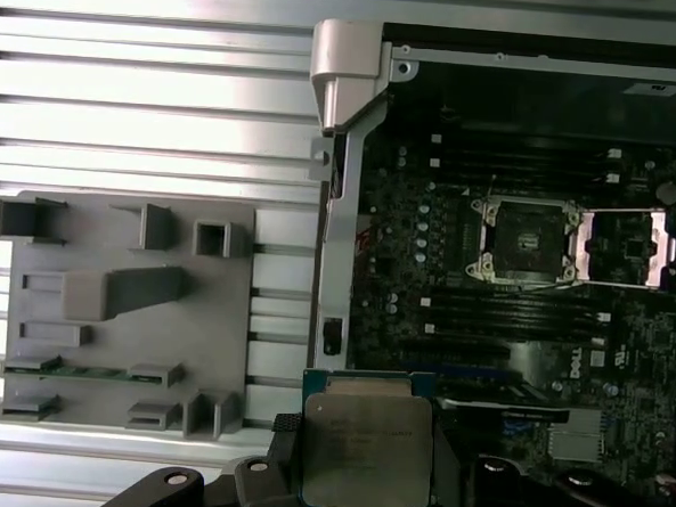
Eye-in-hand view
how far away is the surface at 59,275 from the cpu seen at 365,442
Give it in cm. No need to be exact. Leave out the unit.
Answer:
35
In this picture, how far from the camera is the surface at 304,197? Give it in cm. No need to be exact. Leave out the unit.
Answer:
41
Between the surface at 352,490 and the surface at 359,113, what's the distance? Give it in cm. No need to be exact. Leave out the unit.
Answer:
18
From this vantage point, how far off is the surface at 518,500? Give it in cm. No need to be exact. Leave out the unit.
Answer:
10
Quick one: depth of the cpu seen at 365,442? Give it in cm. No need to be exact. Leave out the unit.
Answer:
15
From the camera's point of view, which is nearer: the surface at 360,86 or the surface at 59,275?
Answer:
surface at 360,86
